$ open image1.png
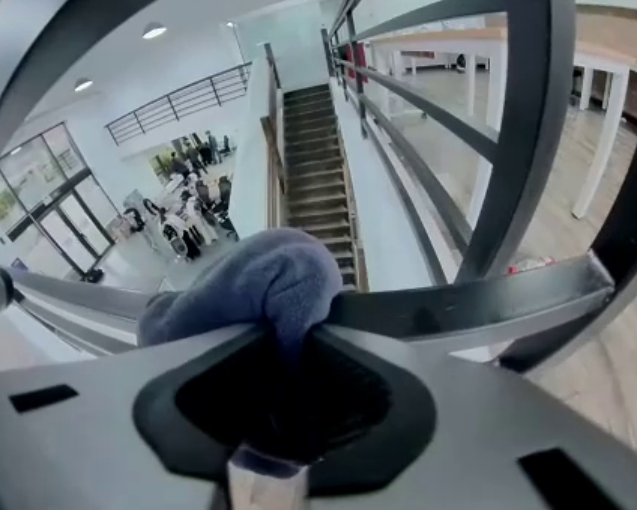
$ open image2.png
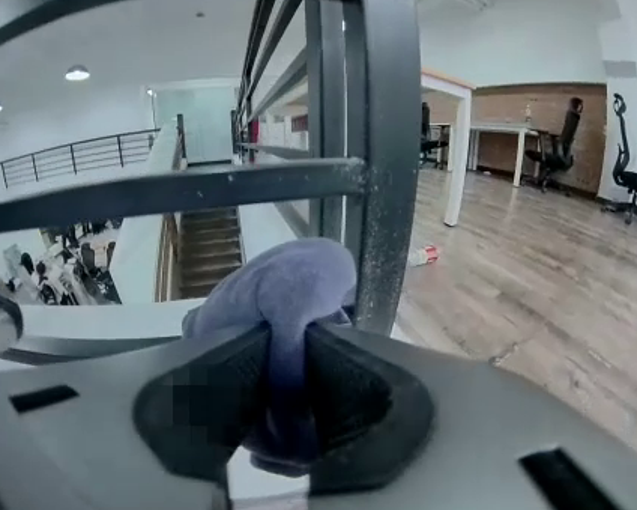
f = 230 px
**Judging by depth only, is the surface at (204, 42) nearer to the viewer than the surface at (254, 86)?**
No.

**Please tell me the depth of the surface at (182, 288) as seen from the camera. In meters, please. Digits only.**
3.70

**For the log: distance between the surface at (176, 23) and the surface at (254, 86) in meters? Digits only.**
5.67

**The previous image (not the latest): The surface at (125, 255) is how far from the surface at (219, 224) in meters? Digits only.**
3.78

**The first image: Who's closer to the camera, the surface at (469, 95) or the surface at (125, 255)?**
surface at (469, 95)

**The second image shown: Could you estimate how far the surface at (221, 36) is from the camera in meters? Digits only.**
3.74

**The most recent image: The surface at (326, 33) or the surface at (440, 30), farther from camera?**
surface at (440, 30)

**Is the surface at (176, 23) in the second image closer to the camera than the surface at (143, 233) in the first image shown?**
Yes.

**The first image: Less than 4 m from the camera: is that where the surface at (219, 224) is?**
No.

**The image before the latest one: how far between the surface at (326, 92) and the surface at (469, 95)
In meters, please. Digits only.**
4.41

